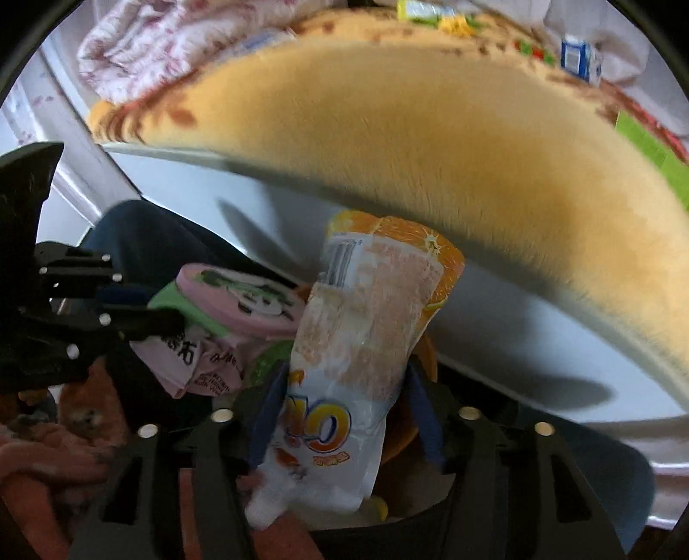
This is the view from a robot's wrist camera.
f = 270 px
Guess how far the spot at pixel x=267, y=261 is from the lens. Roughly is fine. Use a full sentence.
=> Judging by eye, the spot at pixel x=267, y=261 is 54cm from the camera.
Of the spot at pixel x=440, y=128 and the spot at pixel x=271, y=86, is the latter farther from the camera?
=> Yes
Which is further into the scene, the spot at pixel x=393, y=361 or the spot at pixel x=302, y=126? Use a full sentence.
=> Comparing the spot at pixel x=393, y=361 with the spot at pixel x=302, y=126, the object at greater depth is the spot at pixel x=302, y=126.
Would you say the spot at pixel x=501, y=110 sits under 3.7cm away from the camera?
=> No
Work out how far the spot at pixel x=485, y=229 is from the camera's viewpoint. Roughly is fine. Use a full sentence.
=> From the lens, the spot at pixel x=485, y=229 is about 11cm away.
